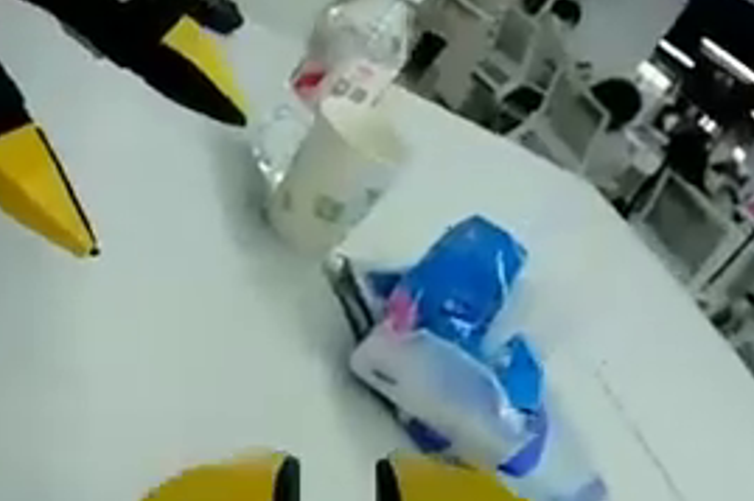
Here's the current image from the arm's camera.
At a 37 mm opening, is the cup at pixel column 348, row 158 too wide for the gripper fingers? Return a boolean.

true

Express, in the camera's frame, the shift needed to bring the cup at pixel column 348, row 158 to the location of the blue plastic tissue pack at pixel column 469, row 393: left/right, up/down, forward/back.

57 mm right; 119 mm down; 69 mm back

